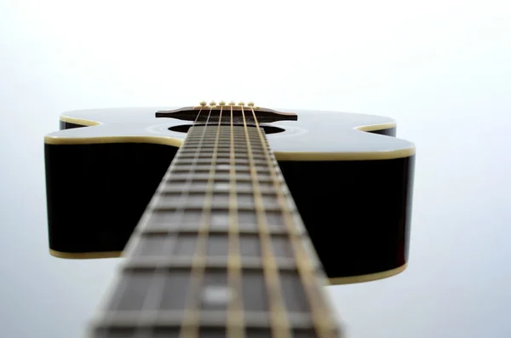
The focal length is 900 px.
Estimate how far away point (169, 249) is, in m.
0.431
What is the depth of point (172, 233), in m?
0.445
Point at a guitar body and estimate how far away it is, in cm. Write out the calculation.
Pixel: (307, 157)
Edge pixels: (47, 172), (410, 192)
Span in the image = √((410 − 47)² + (192 − 172)²) = 364 px
Physical span ≈ 27.6 cm
Depth = focal length × physical span / span in the image = 900 × 27.6 / 364 = 68.2 cm
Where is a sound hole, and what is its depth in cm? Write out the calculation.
Pixel: (264, 127)
Edge pixels: (169, 128), (284, 129)
Span in the image = √((284 − 169)² + (129 − 128)²) = 115 px
Physical span ≈ 10.2 cm
Depth = focal length × physical span / span in the image = 900 × 10.2 / 115 = 79.8 cm
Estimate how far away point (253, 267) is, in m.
0.419
